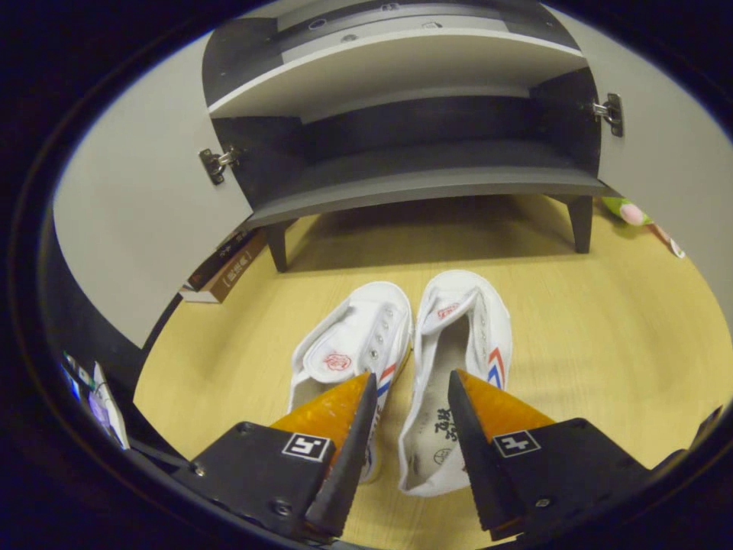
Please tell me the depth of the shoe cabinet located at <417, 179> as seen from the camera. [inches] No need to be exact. Maybe 10 inches.
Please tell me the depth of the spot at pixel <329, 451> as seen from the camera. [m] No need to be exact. Looks like 0.06 meters.
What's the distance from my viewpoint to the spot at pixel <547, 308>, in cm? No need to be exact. That's 21 centimeters.
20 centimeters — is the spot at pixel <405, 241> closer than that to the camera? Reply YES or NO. NO
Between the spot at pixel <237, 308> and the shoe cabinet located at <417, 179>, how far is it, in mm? approx 352 millimeters
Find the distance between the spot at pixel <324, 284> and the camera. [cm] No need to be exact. The spot at pixel <324, 284> sits about 35 centimeters away.
